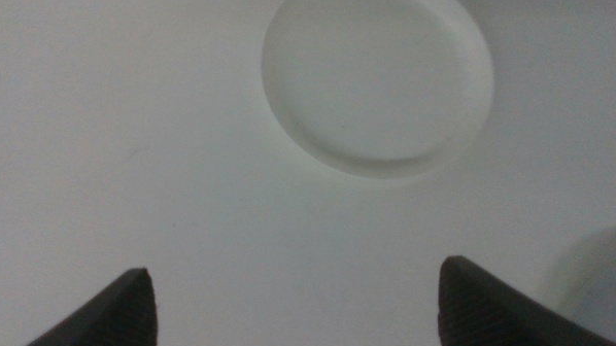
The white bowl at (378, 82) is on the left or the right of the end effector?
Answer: right
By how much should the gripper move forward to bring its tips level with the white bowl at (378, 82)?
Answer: about 27.5 cm
